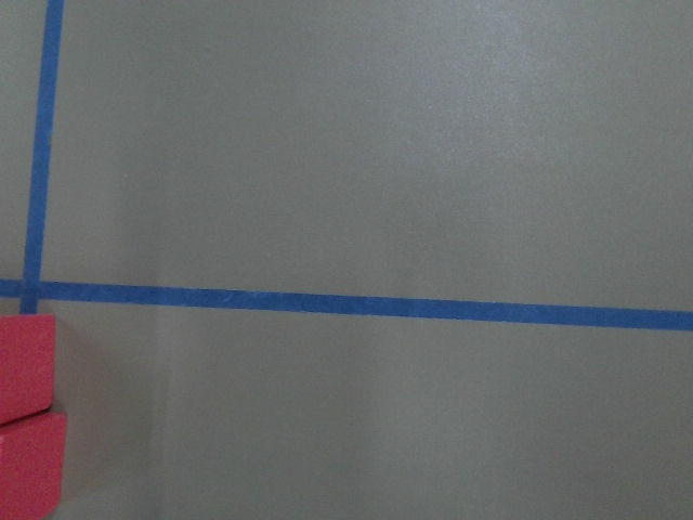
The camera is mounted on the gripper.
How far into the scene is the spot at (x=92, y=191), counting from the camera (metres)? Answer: 0.277
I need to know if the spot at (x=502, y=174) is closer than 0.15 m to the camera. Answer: no
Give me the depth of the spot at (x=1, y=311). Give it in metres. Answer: 0.274
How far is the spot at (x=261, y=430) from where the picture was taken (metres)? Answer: 0.264
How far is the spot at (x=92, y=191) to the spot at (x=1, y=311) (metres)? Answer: 0.083
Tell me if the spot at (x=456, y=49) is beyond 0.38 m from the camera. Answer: no
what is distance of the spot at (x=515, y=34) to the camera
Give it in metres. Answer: 0.273
